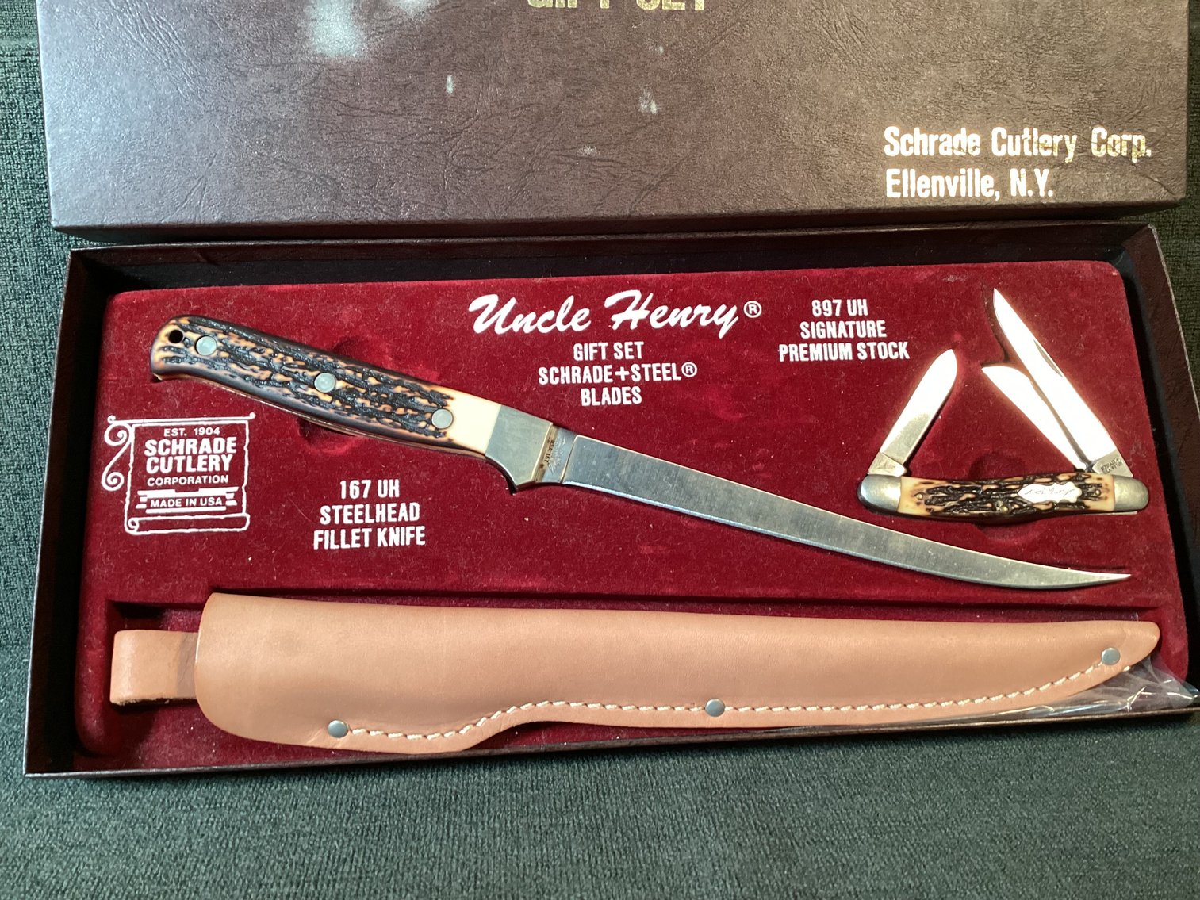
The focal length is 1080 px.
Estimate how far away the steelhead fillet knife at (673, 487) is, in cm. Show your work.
Edges: (159, 329), (1089, 586)
Physical span across the line of sight ≈ 29.3 cm
Apparent span = √((1089 − 159)² + (586 − 329)²) = 965 px
Distance = focal length × physical span ÷ apparent span = 1080 × 29.3 ÷ 965 = 32.8 cm
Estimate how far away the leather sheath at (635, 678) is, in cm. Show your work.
Edges: (111, 653), (1109, 678)
Physical span across the line of sight ≈ 28.5 cm
Apparent span = √((1109 − 111)² + (678 − 653)²) = 998 px
Distance = focal length × physical span ÷ apparent span = 1080 × 28.5 ÷ 998 = 30.8 cm
